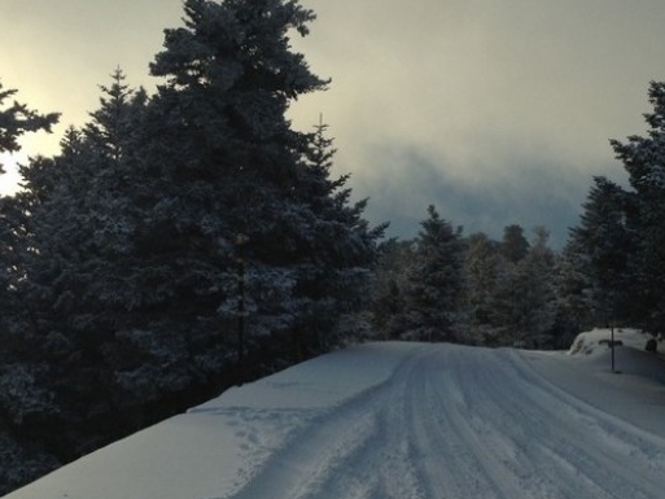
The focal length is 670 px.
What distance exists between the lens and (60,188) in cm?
2622

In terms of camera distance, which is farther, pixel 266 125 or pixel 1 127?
pixel 1 127

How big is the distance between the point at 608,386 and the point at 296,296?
10.3m

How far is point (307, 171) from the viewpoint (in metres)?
26.0

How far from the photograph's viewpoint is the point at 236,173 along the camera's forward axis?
22.0m

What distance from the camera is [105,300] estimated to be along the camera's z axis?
20.5 metres

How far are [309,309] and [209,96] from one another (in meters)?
7.51

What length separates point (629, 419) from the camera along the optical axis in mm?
12533

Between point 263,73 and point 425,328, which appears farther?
point 425,328

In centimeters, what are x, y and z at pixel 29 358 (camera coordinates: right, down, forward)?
(-977, 351, 2162)

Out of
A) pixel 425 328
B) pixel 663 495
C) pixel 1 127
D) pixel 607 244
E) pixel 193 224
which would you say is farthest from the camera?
pixel 425 328

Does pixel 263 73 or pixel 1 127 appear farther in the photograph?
pixel 1 127

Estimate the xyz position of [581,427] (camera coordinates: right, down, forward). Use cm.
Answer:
(453, 324, 1211)

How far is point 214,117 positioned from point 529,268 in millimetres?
46998

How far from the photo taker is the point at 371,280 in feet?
82.5

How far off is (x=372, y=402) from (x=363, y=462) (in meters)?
5.34

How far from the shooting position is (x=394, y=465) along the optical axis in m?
8.81

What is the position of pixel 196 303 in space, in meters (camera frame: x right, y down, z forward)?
(-4.35, 1.75, 21.44)

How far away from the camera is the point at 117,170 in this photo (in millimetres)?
22074

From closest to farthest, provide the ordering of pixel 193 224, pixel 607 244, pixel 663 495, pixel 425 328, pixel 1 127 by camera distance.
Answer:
1. pixel 663 495
2. pixel 607 244
3. pixel 193 224
4. pixel 1 127
5. pixel 425 328

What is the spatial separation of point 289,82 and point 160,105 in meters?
4.22

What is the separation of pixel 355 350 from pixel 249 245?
6028 millimetres

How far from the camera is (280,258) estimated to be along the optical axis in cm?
2315
